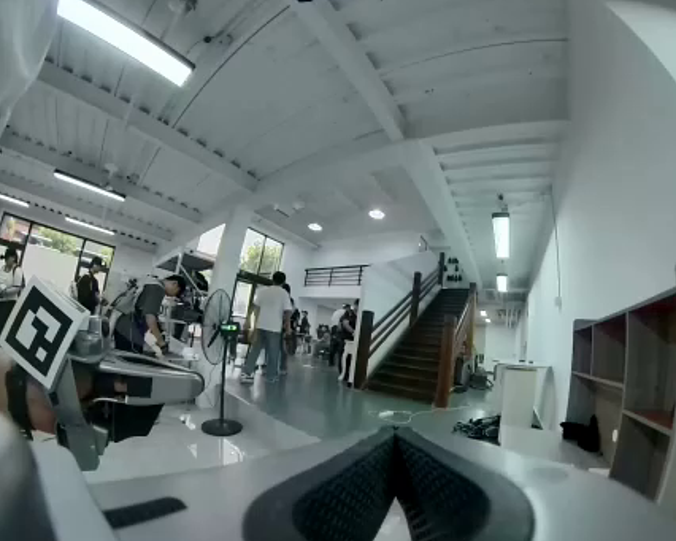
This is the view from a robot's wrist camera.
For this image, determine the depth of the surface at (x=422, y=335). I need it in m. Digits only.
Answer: 4.71
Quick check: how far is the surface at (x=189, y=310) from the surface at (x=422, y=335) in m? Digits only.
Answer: 4.21
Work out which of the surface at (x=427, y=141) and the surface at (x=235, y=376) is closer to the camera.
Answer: surface at (x=427, y=141)
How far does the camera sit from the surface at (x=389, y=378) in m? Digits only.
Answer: 3.68
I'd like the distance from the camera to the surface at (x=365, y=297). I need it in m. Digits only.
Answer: 4.04
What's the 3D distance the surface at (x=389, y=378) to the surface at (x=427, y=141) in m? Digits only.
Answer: 3.45
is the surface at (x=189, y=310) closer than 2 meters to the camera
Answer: No
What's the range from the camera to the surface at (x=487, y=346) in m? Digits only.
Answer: 4.61
